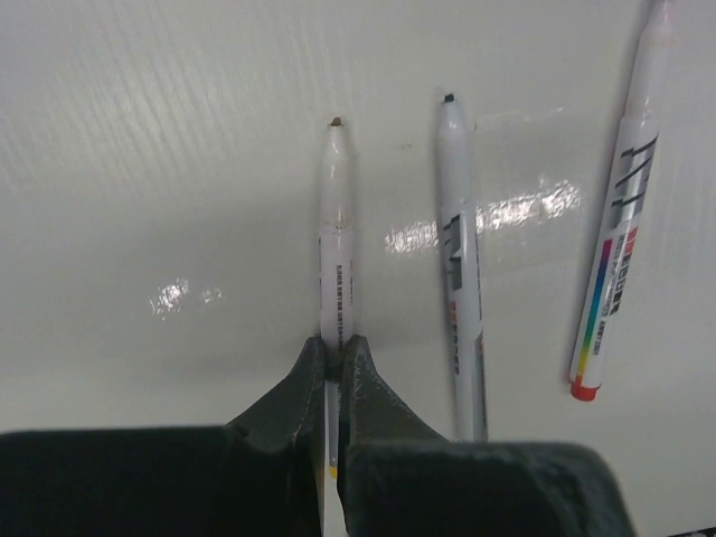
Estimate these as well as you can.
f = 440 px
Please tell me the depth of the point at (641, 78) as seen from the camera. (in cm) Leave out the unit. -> 11.7
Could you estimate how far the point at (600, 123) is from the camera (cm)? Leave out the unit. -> 12.5
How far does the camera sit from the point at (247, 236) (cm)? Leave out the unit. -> 13.1
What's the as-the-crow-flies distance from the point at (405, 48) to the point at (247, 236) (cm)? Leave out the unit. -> 6.8
